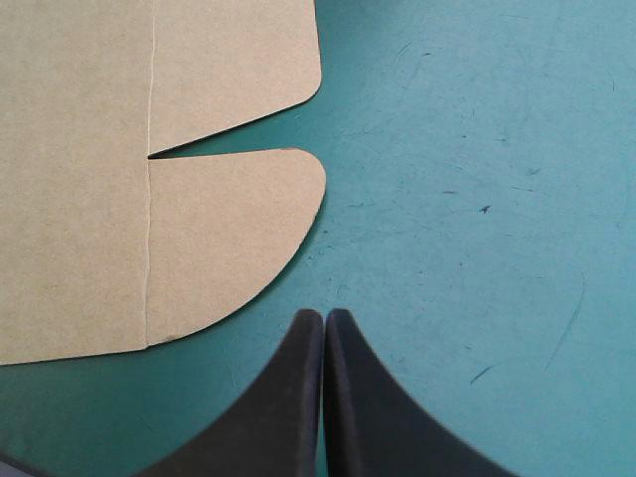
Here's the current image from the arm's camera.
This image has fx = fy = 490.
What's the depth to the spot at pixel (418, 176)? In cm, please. About 25.4cm
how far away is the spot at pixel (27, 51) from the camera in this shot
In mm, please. About 300mm
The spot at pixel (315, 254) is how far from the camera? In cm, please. About 24.0cm
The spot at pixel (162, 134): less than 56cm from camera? Yes
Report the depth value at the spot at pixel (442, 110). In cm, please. About 26.9cm
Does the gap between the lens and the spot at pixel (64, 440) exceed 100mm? Yes
